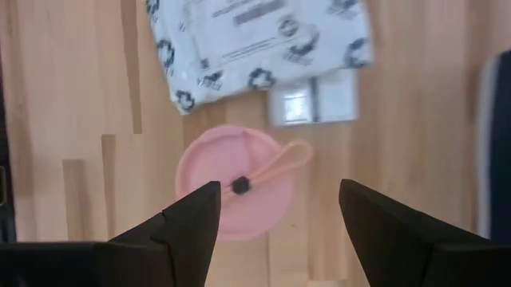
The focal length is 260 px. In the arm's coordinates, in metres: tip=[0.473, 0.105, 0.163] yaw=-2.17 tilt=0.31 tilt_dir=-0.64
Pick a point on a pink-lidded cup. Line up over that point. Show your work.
Pink-lidded cup: pixel (233, 183)
Where the gripper would land: (270, 164)
Gap right in the picture ~ -0.027 m
Gap up in the picture ~ -0.014 m
Picture right, in the arm's axes = (cos(yaw), sin(yaw)) = (cos(-2.17), sin(-2.17)) = (-0.564, -0.826)
Picture up, in the arm's axes = (-sin(yaw), cos(yaw)) = (0.826, -0.564)
Move = gap right * picture right + gap up * picture up = -0.027 * (-0.564, -0.826) + (-0.014) * (0.826, -0.564) = (0.004, 0.030) m
Target = tip + move = (0.473, 0.105) + (0.004, 0.030) = (0.477, 0.135) m
Distance to move = sqrt(0.004**2 + 0.030**2) = 0.030 m
Lined up before moving (within 0.02 m)? 0.030 >= 0.02, so no
